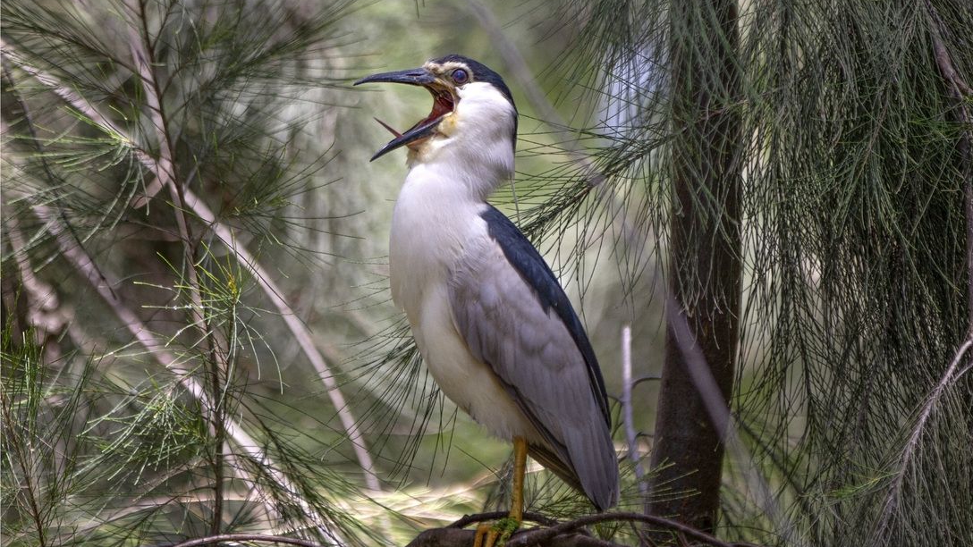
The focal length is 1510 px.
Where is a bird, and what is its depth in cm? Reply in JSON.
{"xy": [492, 290], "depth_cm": 139.3}
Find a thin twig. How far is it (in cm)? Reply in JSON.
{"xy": [630, 412], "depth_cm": 172.5}
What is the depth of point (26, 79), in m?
1.546
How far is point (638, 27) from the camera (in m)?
1.326
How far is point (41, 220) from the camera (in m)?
1.528
